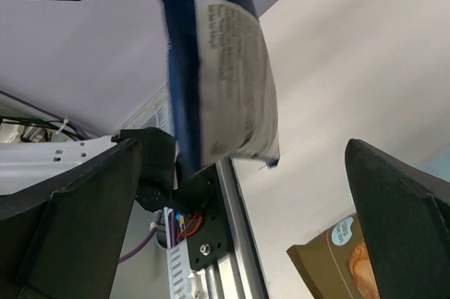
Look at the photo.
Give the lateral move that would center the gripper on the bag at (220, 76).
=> left: 0.6 centimetres
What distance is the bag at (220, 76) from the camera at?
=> approx. 11.5 centimetres
